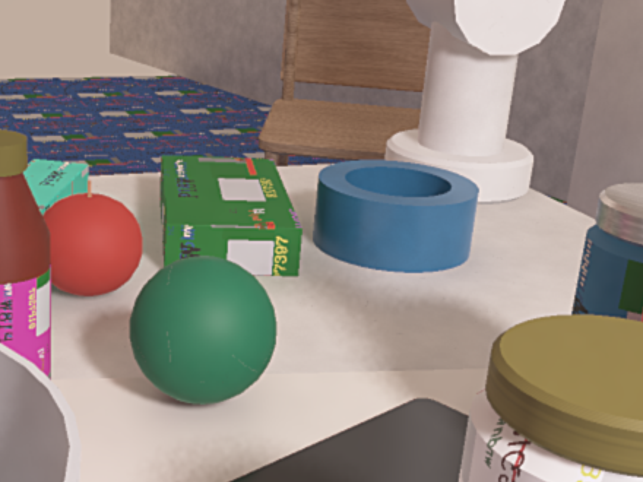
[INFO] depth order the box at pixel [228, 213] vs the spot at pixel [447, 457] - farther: The box at pixel [228, 213]
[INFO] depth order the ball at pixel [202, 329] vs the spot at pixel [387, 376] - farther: The spot at pixel [387, 376]
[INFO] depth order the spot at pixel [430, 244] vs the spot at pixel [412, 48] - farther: The spot at pixel [412, 48]
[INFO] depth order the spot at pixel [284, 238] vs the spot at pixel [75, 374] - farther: The spot at pixel [284, 238]
